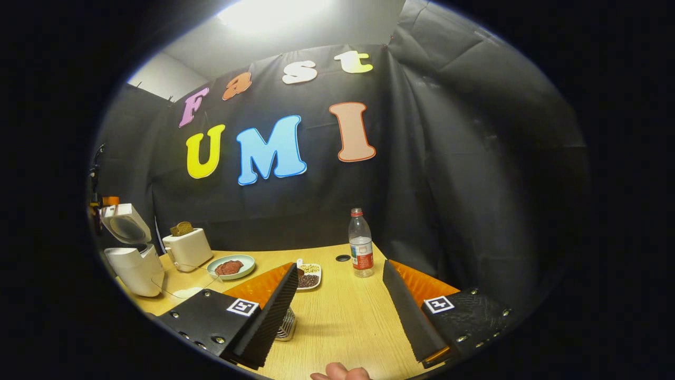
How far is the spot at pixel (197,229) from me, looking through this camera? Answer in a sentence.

From the lens, the spot at pixel (197,229) is about 547 millimeters away.

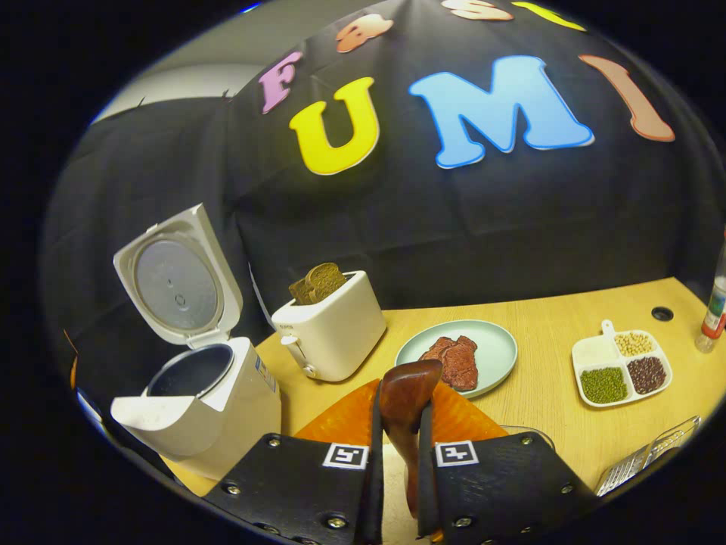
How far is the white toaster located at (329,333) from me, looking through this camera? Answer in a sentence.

From the lens, the white toaster located at (329,333) is about 398 millimeters away.

